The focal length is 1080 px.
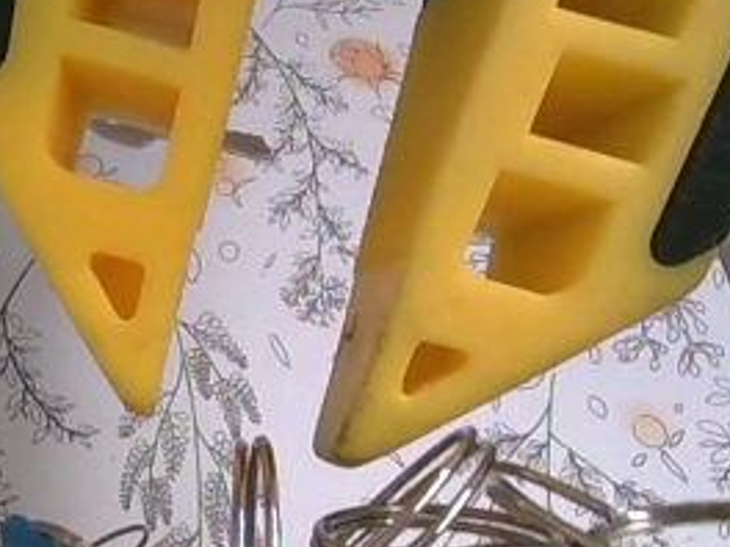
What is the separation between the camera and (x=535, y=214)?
0.350ft

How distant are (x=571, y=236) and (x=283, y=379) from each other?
17.5 centimetres

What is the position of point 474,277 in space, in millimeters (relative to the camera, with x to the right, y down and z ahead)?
(9, 0, 99)

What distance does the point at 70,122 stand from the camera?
101 mm

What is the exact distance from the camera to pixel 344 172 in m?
0.318

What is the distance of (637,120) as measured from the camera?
0.100 metres

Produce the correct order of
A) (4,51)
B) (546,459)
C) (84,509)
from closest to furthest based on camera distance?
1. (4,51)
2. (84,509)
3. (546,459)

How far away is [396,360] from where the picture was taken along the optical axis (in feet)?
0.328

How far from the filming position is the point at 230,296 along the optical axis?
28.4cm

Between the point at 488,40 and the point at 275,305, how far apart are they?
0.197m

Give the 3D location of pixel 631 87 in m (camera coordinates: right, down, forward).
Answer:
(0.023, -0.017, 0.098)

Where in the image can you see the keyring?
(255,517)

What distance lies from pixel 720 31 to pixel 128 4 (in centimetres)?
5.3

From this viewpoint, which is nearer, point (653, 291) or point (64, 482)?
point (653, 291)

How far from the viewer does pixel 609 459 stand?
27.7 cm

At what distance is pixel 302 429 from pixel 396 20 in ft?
0.522

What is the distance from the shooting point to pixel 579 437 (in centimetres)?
27.9

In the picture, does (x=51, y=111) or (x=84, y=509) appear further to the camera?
(x=84, y=509)
